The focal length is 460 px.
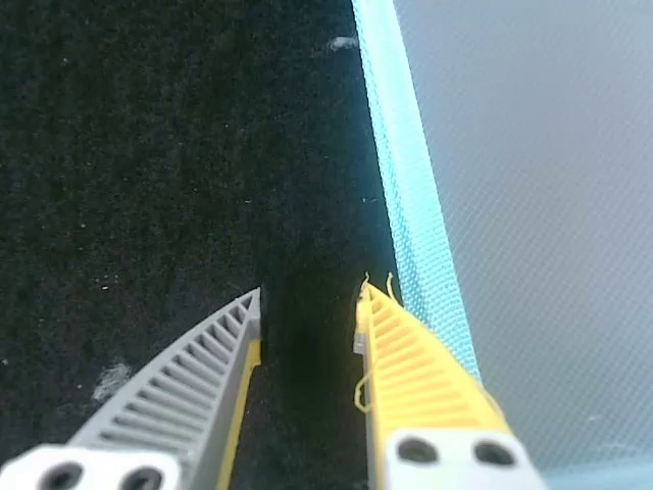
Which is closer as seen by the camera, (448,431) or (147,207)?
(448,431)

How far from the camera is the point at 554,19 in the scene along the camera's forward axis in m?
0.15

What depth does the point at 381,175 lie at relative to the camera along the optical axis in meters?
0.14

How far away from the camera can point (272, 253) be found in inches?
5.62

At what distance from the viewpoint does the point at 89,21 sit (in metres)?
0.15

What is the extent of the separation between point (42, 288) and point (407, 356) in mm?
111

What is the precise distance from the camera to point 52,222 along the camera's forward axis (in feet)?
0.47

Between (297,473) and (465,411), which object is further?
(297,473)

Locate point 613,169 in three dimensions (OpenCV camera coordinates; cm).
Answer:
(9.5, -2.2, 14.8)

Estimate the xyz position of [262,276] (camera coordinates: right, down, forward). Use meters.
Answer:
(-0.016, 0.011, 0.142)

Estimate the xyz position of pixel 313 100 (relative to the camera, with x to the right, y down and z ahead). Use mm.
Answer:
(0, -44, 149)

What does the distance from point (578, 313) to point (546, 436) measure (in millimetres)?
38

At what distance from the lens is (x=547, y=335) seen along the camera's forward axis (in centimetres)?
14.5

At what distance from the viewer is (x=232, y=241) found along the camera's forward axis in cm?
14.3

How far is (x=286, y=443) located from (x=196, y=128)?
0.328 feet

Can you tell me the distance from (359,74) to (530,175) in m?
0.06

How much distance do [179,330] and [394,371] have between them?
0.07 meters

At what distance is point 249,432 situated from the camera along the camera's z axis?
136mm

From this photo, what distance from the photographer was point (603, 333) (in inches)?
5.68

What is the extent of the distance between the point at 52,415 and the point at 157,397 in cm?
7.1

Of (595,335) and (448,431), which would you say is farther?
(595,335)
